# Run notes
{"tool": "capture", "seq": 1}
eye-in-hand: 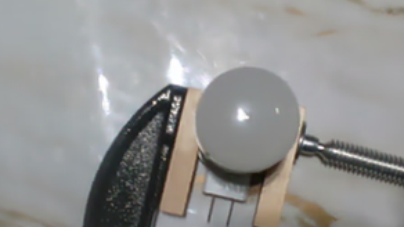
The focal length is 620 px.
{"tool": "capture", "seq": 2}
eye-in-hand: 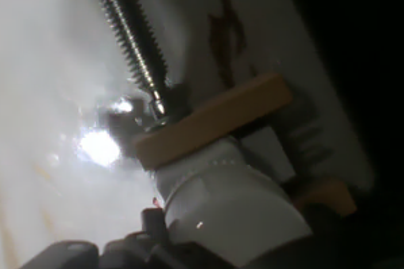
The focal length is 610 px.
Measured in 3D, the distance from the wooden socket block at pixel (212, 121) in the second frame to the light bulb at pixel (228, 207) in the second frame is 67 mm.
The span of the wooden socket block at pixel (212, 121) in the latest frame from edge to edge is 16 mm.
